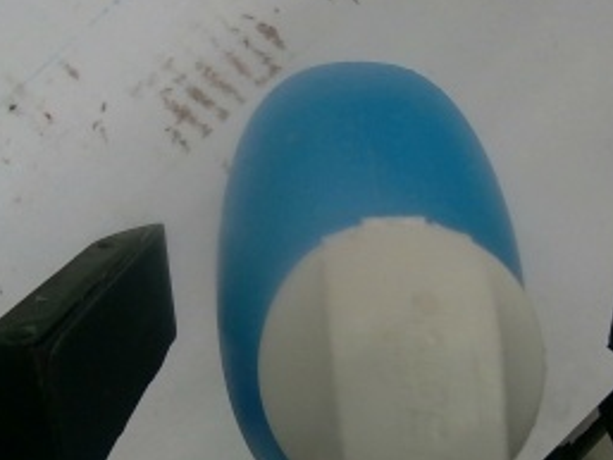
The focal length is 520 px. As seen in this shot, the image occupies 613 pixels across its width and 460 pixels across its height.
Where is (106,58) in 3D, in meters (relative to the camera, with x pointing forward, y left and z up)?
(0.245, 0.094, 0.081)

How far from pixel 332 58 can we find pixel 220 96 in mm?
56

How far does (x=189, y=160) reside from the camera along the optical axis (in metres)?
0.244

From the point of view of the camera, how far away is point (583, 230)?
244 millimetres

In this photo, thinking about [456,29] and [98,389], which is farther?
[456,29]

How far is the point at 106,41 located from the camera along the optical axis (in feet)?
0.803

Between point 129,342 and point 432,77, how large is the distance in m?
0.204

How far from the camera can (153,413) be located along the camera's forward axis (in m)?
0.245

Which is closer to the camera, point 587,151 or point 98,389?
point 98,389

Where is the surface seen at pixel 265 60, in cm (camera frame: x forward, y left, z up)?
(24.4, 1.9, 8.0)

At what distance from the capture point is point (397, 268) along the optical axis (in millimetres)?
55

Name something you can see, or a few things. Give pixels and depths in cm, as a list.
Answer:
- white cap (406,346): 5.0 cm

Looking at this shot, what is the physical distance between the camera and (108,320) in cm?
7.8

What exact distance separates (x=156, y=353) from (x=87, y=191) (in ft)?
0.564

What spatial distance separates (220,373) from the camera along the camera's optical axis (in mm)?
245

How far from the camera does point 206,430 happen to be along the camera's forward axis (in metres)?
0.245

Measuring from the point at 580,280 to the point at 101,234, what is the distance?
0.229 metres
